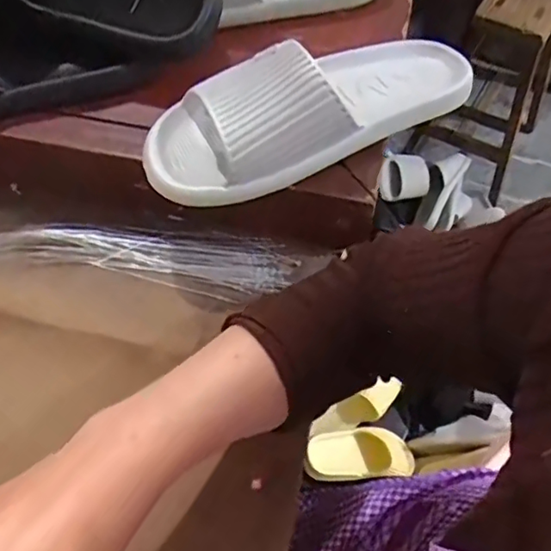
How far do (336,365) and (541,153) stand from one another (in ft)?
5.50

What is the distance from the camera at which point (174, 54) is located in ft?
1.57

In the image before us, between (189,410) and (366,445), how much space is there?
0.83m

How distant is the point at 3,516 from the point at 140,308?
0.21m

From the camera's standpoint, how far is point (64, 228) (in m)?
0.47

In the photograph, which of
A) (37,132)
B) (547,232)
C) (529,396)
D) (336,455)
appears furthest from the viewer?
(336,455)

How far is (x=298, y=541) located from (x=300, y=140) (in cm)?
37.0

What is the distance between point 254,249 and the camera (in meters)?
0.47

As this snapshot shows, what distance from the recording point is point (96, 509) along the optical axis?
0.815 ft

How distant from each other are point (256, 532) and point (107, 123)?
328mm

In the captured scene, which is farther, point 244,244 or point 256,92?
point 244,244

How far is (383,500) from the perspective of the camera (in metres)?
0.51

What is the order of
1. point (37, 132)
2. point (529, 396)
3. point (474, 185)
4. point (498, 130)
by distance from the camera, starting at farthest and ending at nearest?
point (474, 185) → point (498, 130) → point (37, 132) → point (529, 396)

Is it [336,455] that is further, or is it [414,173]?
[414,173]

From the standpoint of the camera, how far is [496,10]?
120.1 centimetres

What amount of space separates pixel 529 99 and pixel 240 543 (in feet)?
5.12

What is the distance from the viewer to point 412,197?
1.45 metres

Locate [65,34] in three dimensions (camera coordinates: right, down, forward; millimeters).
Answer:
(-175, -201, 473)

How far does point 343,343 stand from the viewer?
0.34 metres

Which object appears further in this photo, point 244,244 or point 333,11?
point 333,11

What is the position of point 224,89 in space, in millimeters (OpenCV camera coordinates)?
(-37, -134, 409)

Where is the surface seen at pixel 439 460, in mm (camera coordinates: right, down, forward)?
(326, 368, 1132)

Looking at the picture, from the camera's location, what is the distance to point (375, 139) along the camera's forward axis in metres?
0.44
